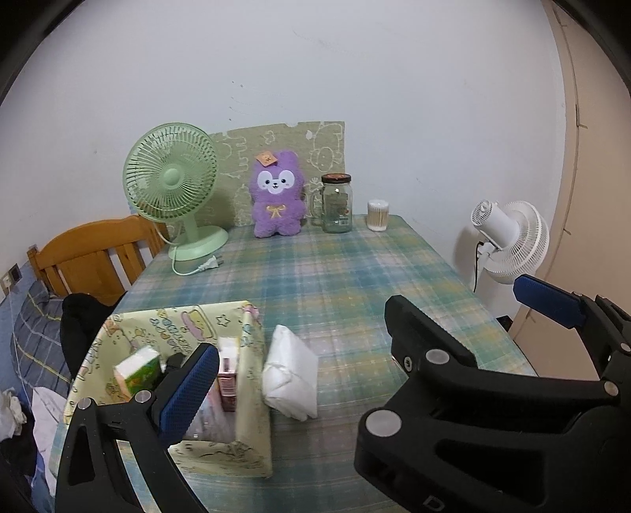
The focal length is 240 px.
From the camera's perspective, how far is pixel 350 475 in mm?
167

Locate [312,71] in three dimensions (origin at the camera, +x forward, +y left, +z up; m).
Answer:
(0.463, 0.014, 0.530)

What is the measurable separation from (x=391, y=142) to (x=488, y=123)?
40.3 cm

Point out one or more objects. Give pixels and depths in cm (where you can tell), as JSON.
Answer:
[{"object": "white soft tissue pack", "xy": [292, 373], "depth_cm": 21.0}, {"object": "green desk fan", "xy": [173, 189], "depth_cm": 40.1}, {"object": "yellow-green cartoon-print fabric box", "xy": [252, 399], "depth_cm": 16.0}, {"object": "cotton-swab tub", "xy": [378, 215], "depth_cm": 58.1}, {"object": "glass jar", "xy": [335, 203]}, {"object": "green-and-white pack", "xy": [136, 371], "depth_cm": 17.5}]

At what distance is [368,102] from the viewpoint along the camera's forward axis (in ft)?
1.721

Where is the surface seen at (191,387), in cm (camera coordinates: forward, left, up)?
(8.0, 5.1, -4.4)

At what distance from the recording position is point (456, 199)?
70.0cm

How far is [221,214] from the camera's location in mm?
655

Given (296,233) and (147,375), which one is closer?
(147,375)

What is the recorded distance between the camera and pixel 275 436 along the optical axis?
0.677 ft

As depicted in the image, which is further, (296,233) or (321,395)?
(296,233)

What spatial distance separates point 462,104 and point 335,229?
59.6cm

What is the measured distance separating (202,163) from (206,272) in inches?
9.08

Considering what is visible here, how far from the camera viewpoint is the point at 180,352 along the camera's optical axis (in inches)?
9.72

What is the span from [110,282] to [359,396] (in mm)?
972

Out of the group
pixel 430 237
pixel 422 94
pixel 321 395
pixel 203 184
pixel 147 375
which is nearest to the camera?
pixel 147 375

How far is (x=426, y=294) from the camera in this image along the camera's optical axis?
0.383 m

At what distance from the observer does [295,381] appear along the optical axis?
207 millimetres
